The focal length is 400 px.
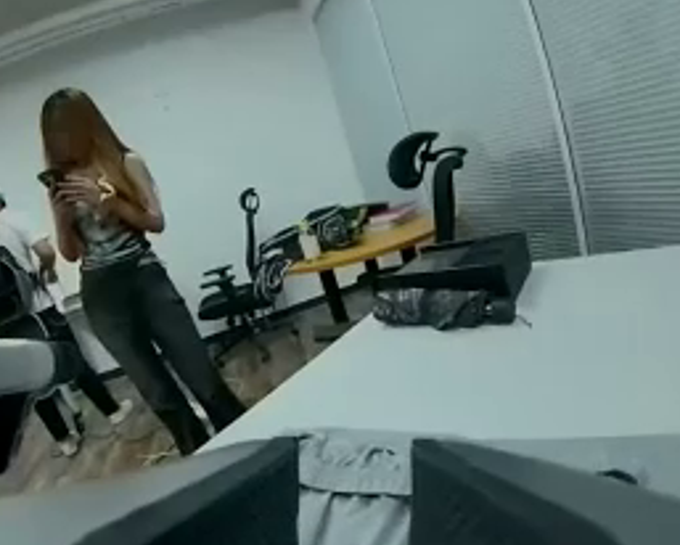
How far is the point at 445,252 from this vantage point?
2.687ft

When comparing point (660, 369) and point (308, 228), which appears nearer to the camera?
point (660, 369)

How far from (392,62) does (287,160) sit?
1.254 meters

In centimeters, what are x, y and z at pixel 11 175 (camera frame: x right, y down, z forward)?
(-247.4, -67.3, 250.8)

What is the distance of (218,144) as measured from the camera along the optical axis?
9.343ft

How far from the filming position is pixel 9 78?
237.8 cm

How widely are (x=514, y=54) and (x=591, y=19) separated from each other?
341 millimetres

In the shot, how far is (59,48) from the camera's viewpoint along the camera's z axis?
2446mm

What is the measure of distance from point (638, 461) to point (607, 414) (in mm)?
71

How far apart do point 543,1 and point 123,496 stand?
4.660 feet

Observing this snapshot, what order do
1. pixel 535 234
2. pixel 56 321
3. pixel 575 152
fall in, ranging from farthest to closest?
1. pixel 56 321
2. pixel 535 234
3. pixel 575 152

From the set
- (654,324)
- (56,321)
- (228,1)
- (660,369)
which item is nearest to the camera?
(660,369)

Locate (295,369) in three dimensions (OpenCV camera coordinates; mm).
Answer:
(-264, 566, 2326)

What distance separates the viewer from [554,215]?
4.313ft

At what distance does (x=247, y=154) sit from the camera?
290.4 centimetres

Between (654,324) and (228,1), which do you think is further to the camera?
(228,1)

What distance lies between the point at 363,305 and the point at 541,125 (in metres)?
1.793

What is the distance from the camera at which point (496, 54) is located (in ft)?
4.148

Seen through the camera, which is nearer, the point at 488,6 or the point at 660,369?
the point at 660,369

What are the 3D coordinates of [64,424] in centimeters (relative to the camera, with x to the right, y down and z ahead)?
(-164.9, 93.3, 211.6)

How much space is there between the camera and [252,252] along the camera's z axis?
9.088 feet

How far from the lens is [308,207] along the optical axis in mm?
3053

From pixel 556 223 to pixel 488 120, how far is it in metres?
0.496
